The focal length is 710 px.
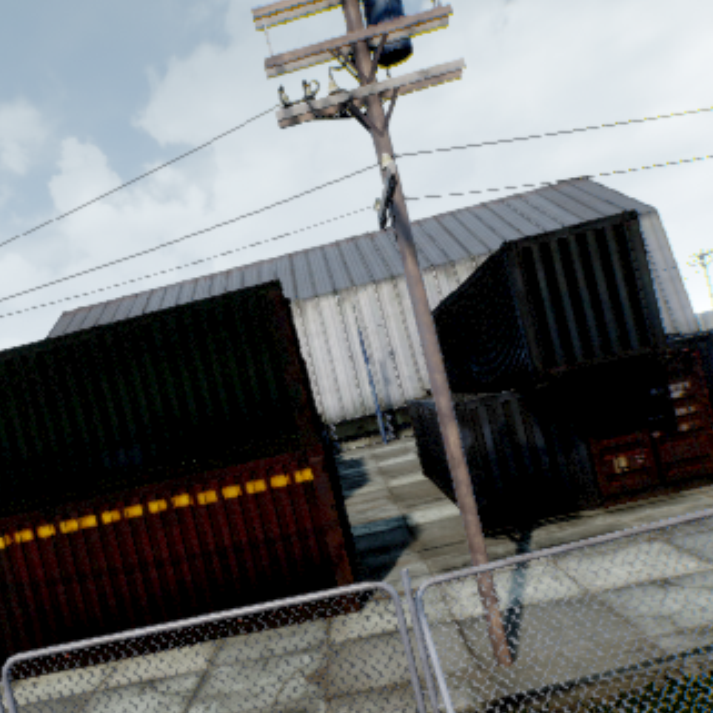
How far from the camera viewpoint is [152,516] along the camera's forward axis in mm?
12282

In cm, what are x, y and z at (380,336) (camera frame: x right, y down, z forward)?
(145, -129, 5232)

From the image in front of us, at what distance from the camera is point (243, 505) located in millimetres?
12356

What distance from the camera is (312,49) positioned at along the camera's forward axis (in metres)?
9.19

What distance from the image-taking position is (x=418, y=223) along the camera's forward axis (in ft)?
212

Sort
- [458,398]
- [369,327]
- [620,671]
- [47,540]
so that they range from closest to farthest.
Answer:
[620,671] < [47,540] < [458,398] < [369,327]

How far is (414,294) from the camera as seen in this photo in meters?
9.12

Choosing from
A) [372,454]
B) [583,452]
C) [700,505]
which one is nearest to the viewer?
[700,505]

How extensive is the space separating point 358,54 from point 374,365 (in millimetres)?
42727

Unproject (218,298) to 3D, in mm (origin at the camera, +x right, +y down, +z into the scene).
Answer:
(-2488, -998, 12479)

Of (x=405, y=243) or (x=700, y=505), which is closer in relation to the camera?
(x=405, y=243)

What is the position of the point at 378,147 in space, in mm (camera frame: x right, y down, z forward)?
(209, -2562, 9220)

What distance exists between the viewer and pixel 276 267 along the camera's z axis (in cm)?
6196

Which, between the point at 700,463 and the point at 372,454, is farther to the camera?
the point at 372,454

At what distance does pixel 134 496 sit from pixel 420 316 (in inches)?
255

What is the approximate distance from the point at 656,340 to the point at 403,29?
8.67 m

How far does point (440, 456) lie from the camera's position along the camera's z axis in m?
21.7

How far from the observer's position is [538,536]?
1503cm

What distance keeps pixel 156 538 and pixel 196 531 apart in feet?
2.48

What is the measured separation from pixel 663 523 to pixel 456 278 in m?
47.4

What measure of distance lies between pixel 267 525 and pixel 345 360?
130 feet

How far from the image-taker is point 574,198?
6087 centimetres

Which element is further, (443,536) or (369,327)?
(369,327)
